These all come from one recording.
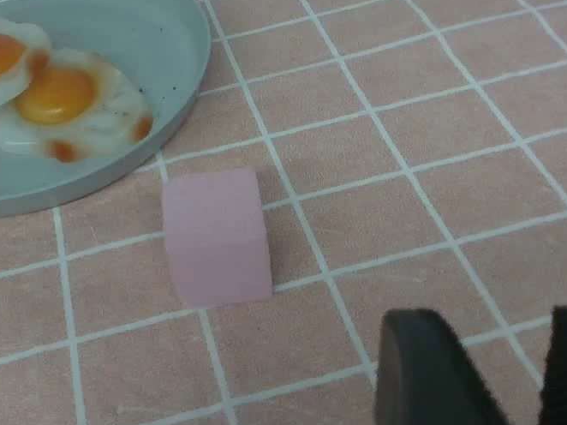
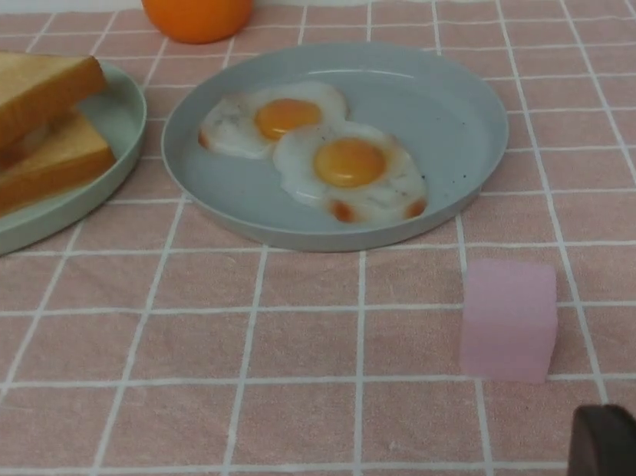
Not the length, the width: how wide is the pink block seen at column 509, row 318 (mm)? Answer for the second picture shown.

approximately 36 mm

